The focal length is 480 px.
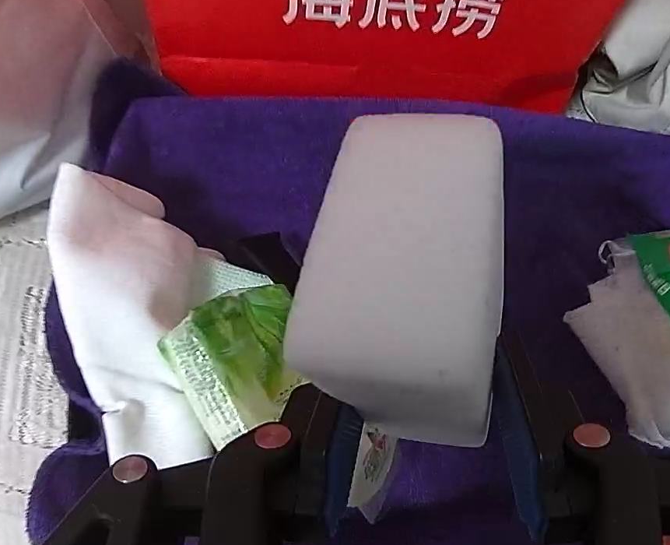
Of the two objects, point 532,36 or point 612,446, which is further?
point 532,36

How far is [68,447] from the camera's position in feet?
0.46

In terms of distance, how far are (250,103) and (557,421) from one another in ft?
0.64

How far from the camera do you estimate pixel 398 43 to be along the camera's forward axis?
7.83 inches

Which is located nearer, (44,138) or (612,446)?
(612,446)

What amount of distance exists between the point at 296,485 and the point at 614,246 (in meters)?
0.20

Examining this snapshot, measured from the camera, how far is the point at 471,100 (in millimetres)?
228

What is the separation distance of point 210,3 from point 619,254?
0.23 m

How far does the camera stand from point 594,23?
182 mm

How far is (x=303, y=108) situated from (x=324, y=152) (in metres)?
0.02

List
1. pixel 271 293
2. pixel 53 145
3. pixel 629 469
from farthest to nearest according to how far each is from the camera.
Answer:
pixel 53 145
pixel 271 293
pixel 629 469

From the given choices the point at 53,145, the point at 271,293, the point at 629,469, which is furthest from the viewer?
the point at 53,145

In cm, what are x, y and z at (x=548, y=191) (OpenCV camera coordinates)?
(11.7, -4.4, 24.1)

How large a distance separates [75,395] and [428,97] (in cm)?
20.9

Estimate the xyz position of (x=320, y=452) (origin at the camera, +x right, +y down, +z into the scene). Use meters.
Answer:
(-0.004, 0.032, 0.081)

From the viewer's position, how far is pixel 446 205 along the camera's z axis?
0.10 metres

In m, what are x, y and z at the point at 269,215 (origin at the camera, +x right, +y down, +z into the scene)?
(-0.032, -0.027, 0.226)

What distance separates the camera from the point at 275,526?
2.73 inches

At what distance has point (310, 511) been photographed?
0.235 feet

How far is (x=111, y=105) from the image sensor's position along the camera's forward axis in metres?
0.21

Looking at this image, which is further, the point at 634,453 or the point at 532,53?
the point at 532,53

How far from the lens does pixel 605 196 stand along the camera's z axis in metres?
0.24

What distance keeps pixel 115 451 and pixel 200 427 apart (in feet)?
0.11
